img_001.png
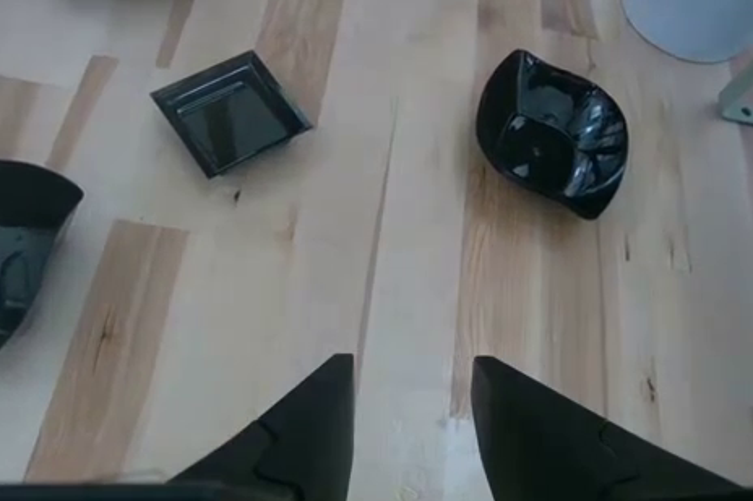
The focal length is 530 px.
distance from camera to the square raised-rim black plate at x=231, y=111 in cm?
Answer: 28.5 centimeters.
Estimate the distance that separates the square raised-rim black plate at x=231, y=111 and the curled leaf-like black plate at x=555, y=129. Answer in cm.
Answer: 17.9 centimeters.
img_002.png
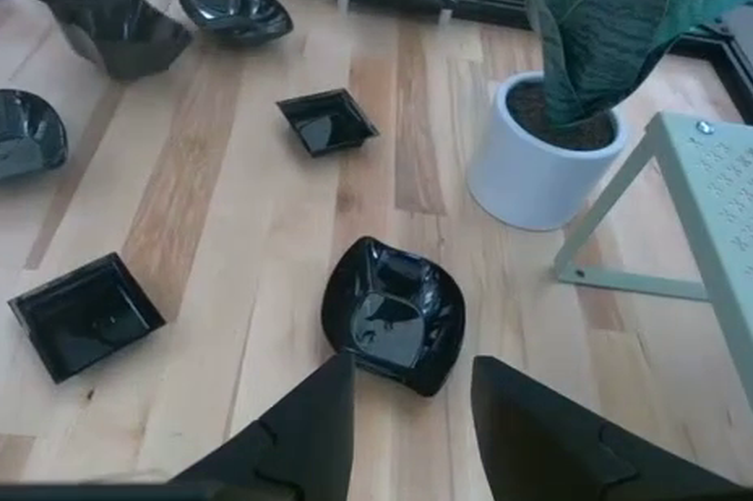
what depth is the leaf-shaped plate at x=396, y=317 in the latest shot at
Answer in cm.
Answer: 31.4 centimeters.
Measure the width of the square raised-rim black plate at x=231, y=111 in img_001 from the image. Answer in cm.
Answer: 6.1 centimeters.
